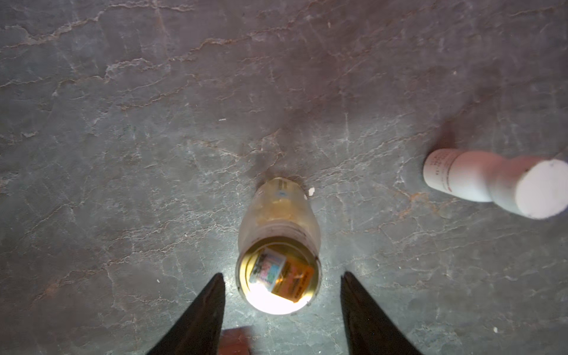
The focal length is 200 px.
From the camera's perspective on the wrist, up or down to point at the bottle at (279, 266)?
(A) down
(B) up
B
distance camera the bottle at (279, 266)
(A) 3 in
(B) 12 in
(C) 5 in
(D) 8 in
A
